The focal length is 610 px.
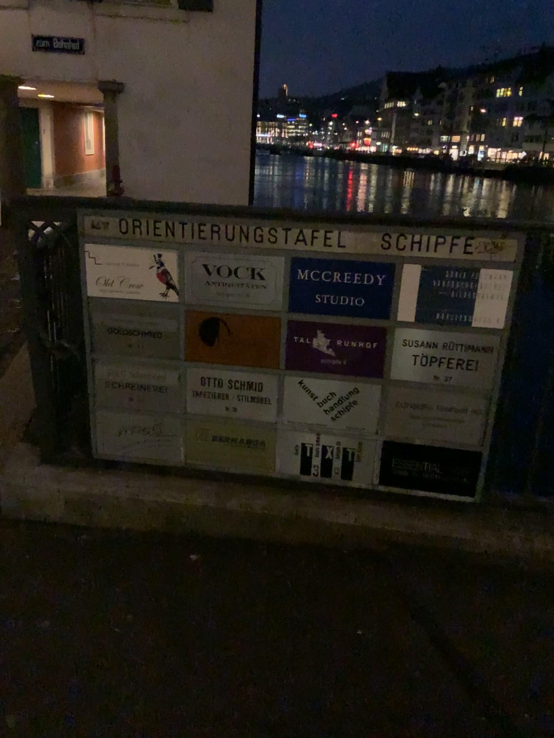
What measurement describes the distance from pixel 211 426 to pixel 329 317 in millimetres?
591

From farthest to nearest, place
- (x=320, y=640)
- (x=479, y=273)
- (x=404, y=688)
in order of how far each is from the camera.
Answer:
1. (x=479, y=273)
2. (x=320, y=640)
3. (x=404, y=688)

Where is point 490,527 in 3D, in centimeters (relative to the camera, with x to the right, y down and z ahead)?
(74, 58, 211)

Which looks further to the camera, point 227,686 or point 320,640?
point 320,640

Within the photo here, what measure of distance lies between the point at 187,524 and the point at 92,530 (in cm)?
35

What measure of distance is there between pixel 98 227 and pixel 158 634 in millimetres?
1284

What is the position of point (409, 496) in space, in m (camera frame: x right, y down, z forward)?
(0.48, 0.48, 2.17)

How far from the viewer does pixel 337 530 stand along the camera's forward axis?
2141 mm

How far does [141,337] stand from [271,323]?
1.54ft

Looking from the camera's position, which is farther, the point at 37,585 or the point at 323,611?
the point at 37,585

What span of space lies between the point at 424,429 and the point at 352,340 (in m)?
0.40

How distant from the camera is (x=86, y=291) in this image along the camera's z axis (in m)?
2.06

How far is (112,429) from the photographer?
227 cm

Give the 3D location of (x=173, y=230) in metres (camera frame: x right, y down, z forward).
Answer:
(-0.33, -0.42, 1.99)

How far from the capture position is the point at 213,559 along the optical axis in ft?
6.83

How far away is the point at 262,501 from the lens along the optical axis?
219 centimetres

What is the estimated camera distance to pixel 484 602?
6.17 ft

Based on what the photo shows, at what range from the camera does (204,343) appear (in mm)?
2092

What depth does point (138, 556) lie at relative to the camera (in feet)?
6.90

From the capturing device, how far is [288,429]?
214 centimetres

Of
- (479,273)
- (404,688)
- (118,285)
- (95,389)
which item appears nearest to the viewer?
(404,688)

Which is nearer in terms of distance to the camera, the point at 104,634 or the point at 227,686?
the point at 227,686

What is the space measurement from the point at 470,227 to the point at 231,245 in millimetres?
743
